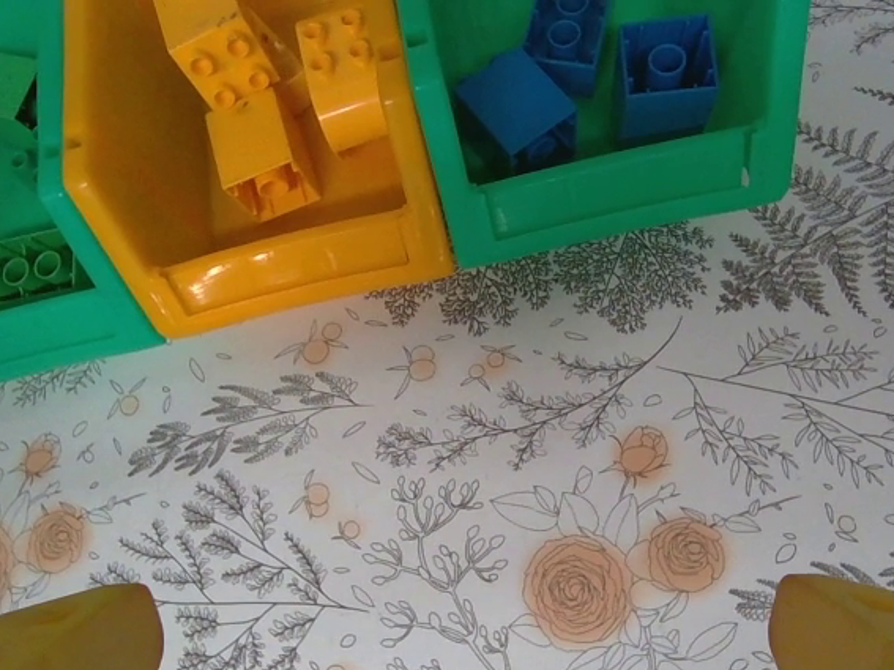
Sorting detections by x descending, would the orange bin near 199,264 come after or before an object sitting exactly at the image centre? after
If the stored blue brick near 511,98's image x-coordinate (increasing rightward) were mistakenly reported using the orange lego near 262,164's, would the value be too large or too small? too small
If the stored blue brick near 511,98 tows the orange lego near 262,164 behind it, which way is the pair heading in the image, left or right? right
